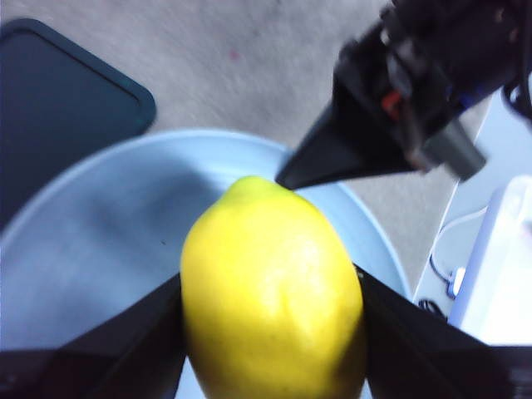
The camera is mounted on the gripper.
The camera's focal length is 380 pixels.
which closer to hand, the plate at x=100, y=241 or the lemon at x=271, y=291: the lemon
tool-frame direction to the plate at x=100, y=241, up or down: down
